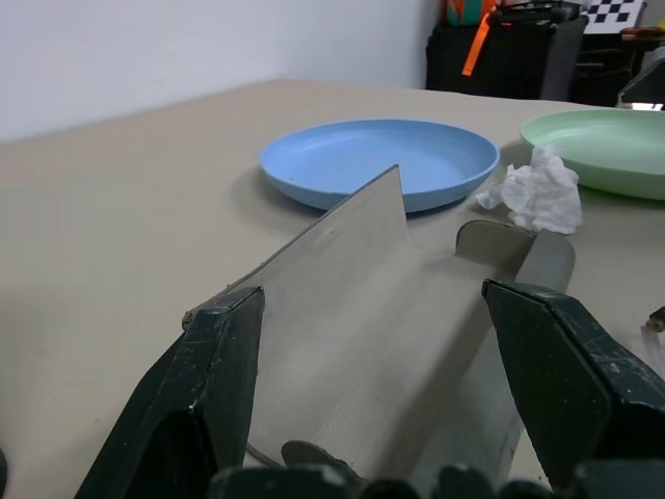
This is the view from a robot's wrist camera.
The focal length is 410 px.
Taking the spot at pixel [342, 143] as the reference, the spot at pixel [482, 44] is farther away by 59.3 centimeters.
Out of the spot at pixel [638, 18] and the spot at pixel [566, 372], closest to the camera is the spot at pixel [566, 372].
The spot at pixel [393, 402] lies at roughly 15.6 centimeters from the camera.
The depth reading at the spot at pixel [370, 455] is 13.9 centimeters.
